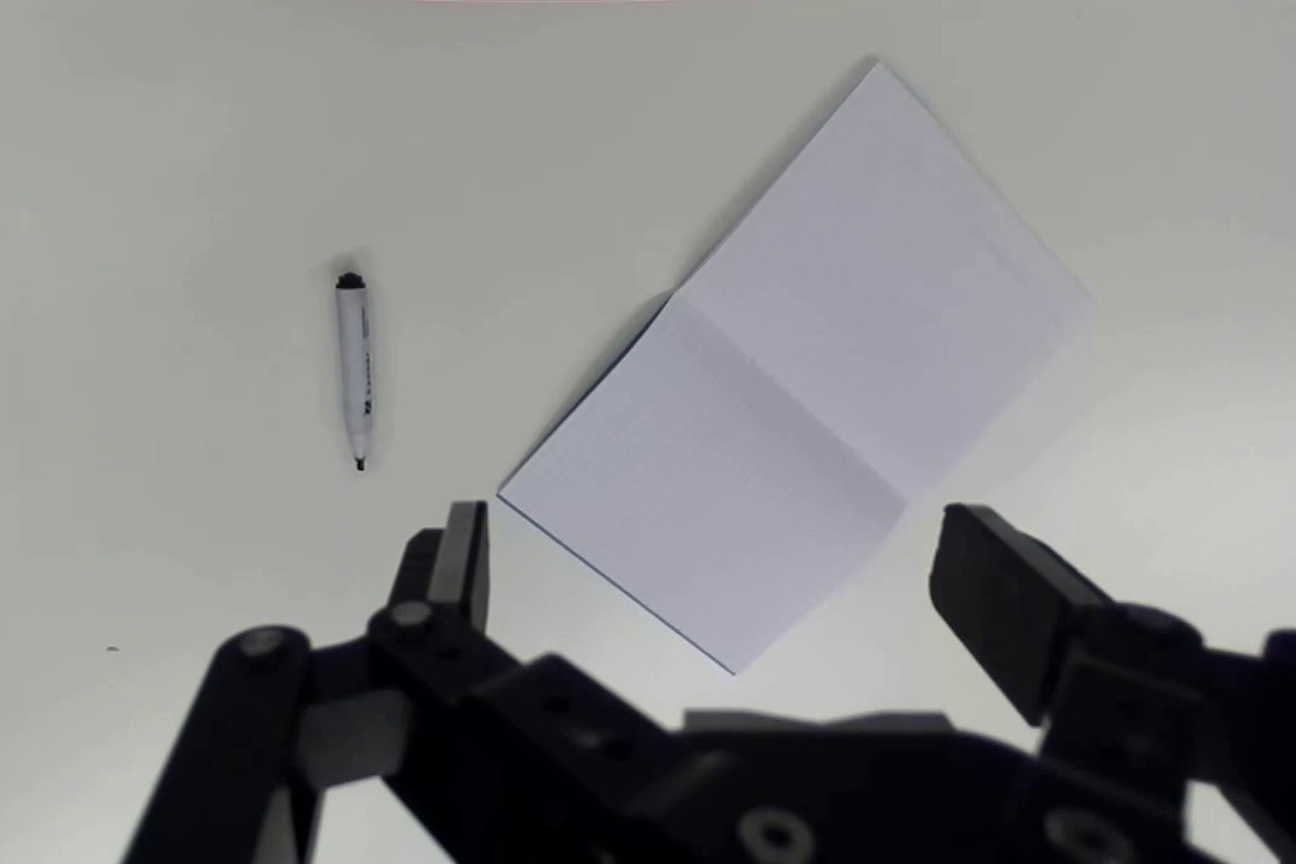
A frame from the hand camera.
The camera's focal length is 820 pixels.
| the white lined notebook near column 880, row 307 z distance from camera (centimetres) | 52.2 |
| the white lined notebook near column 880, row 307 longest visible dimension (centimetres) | 34.6 |
